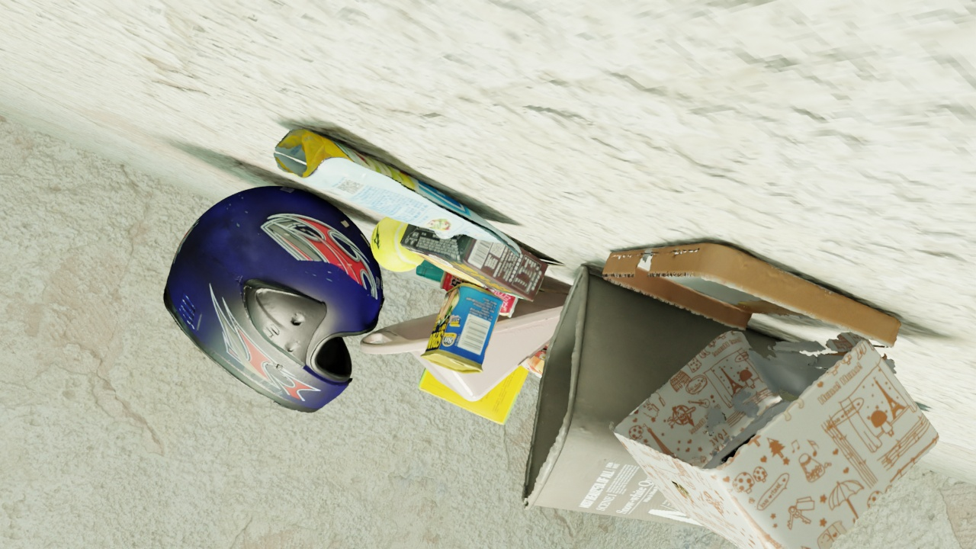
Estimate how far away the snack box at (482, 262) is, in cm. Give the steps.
Opposite edges: (401, 238), (542, 279)
Physical size ≈ 15.0 cm
Size in the image = √((542 − 401)² + (279 − 238)²) = 147 px
Focal length ≈ 700 px
Distance = focal length × physical size / size in the image = 700 × 15.0 / 147 = 71.4 cm
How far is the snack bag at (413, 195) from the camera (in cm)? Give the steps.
Opposite edges: (277, 143), (521, 251)
Physical size ≈ 21.1 cm
Size in the image = √((521 − 277)² + (251 − 143)²) = 267 px
Distance = focal length × physical size / size in the image = 700 × 21.1 / 267 = 55.3 cm
